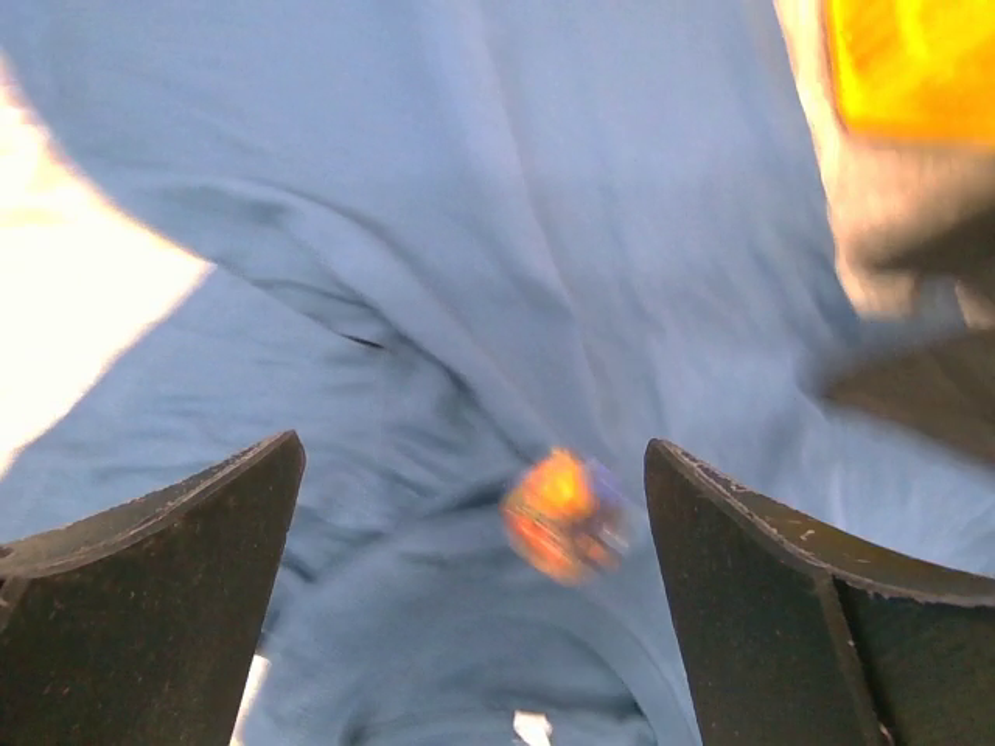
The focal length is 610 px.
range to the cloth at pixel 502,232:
32.1 cm.
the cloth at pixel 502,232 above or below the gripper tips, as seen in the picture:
Above.
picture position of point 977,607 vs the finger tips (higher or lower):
Lower.
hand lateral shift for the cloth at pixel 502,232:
Right by 0.8 cm.
